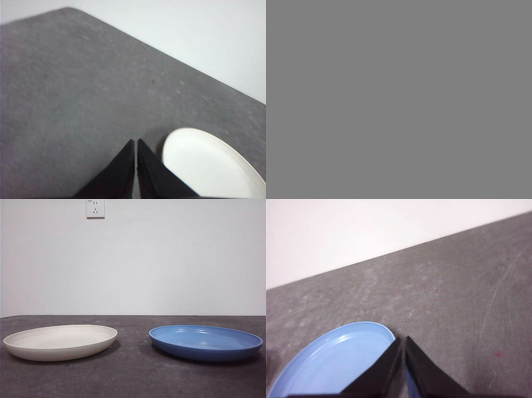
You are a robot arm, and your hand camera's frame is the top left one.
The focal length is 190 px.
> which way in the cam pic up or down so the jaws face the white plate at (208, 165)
down
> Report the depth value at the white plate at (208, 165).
roughly 0.324m
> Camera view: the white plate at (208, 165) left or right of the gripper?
right
